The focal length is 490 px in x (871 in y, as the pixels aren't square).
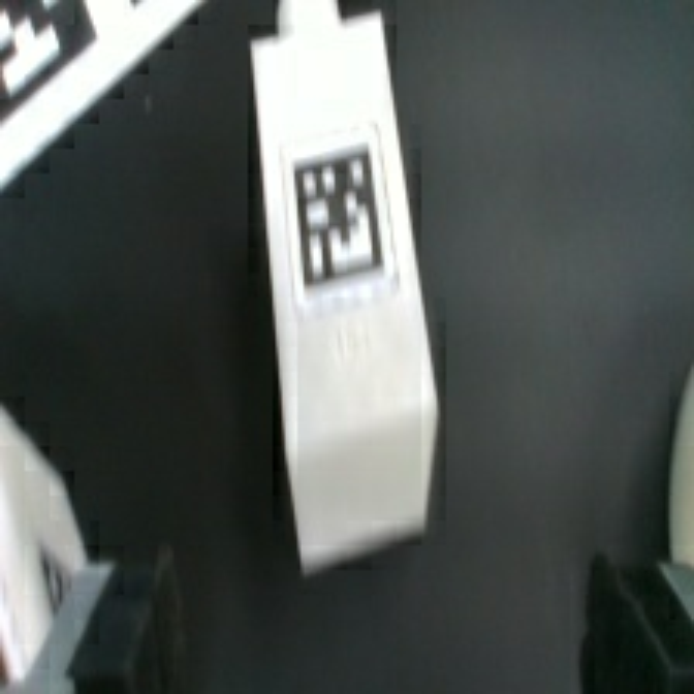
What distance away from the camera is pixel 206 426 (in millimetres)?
143

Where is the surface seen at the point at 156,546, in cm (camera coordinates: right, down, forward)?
(-5.4, 3.2, 13.6)

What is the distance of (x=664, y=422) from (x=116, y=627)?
148mm

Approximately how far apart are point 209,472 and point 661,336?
5.47 inches

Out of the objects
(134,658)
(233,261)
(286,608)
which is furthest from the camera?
(233,261)

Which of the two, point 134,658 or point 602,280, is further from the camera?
point 602,280

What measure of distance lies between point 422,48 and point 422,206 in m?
0.04

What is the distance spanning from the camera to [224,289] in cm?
15.2

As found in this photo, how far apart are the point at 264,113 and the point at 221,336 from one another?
0.04 metres

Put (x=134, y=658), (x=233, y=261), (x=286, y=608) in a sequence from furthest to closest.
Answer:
(x=233, y=261)
(x=286, y=608)
(x=134, y=658)

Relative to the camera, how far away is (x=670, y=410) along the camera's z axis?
0.483 ft

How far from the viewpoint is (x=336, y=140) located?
0.412 ft

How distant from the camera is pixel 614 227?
159 millimetres

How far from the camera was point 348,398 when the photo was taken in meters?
0.11

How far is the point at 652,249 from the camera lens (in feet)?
0.52

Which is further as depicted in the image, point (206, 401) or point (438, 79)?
point (438, 79)

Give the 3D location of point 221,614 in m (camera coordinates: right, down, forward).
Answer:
(-0.035, 0.042, 0.133)

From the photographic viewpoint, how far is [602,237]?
0.520 ft

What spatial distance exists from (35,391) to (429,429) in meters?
0.12

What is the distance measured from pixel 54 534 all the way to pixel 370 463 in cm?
7.9

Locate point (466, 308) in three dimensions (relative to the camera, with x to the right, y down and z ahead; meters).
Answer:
(0.036, -0.006, 0.153)

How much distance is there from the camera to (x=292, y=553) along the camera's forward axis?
0.14 meters

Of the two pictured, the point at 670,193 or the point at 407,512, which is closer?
the point at 407,512
